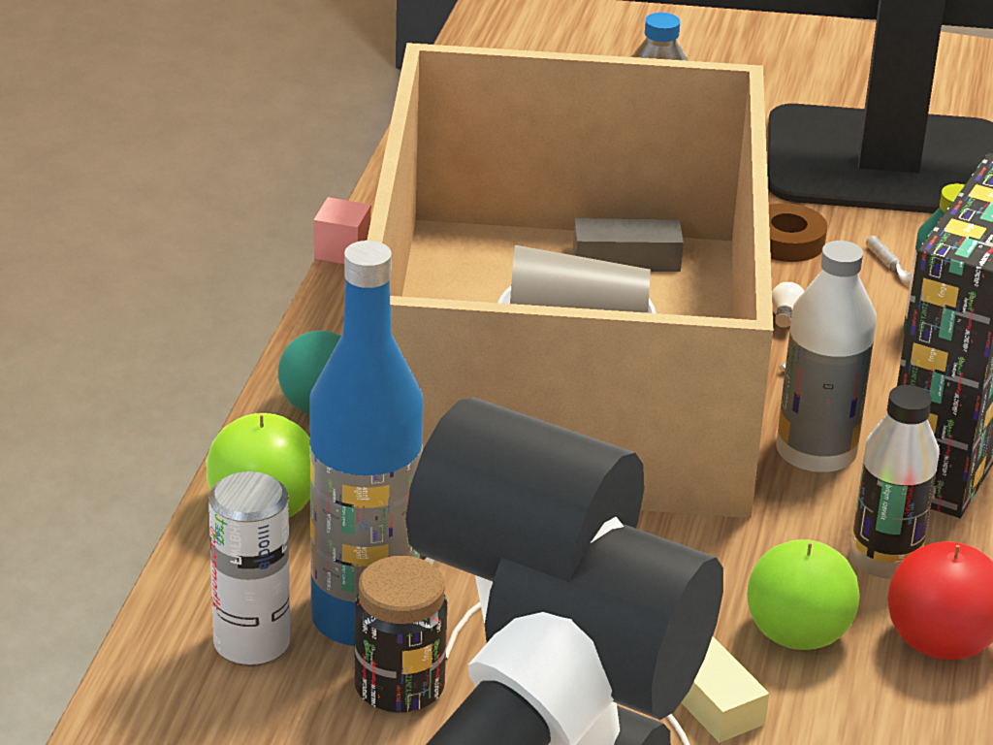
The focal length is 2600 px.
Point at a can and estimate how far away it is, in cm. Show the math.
Location: (249, 567)
Edge pixels: (248, 471), (250, 664)
Apparent size = sqrt((250 - 248)^2 + (664 - 471)^2) = 193 px
Actual size ≈ 13.9 cm
Depth = focal length * actual size / apparent size = 2600 * 13.9 / 193 = 187.3 cm
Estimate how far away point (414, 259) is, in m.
2.23
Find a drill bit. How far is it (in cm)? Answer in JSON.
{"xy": [887, 259], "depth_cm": 224.2}
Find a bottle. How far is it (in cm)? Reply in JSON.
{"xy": [361, 445], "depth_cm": 171.7}
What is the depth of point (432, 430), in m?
1.93
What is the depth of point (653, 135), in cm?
221.6
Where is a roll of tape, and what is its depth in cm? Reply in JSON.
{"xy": [800, 235], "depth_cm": 225.2}
